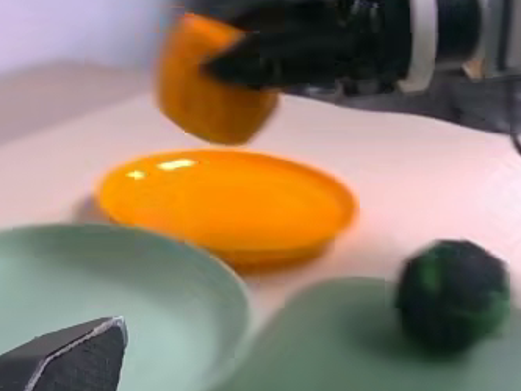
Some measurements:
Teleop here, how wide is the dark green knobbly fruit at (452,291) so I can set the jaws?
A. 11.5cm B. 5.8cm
B. 5.8cm
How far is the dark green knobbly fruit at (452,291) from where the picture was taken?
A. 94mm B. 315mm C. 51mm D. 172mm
B. 315mm
